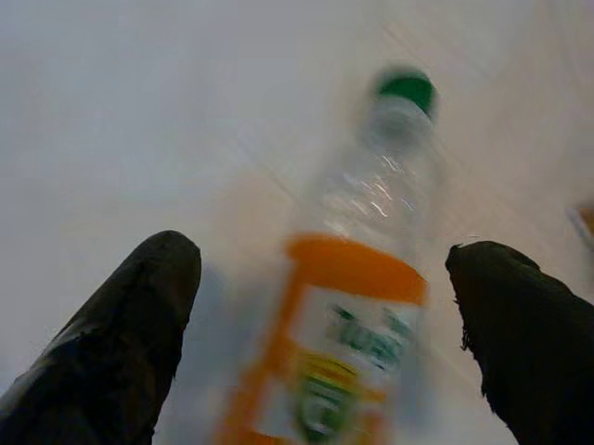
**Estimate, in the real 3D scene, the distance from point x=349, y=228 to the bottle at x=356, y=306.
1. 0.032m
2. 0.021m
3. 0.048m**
1. 0.032m

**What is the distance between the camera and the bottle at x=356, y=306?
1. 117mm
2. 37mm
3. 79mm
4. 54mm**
1. 117mm

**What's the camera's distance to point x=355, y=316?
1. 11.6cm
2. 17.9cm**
1. 11.6cm

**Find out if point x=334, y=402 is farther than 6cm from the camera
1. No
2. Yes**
2. Yes

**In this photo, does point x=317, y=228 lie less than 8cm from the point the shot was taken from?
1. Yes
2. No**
2. No

